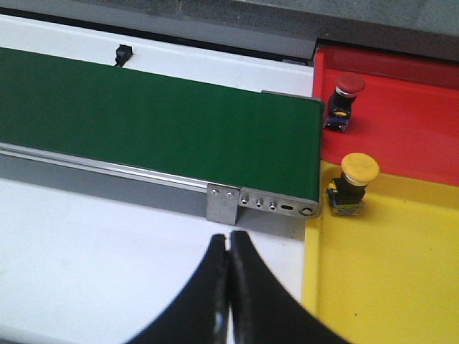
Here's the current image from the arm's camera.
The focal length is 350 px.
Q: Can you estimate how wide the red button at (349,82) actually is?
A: It's about 4 centimeters across.
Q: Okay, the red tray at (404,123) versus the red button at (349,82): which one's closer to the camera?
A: Pretty sure it's the red button.
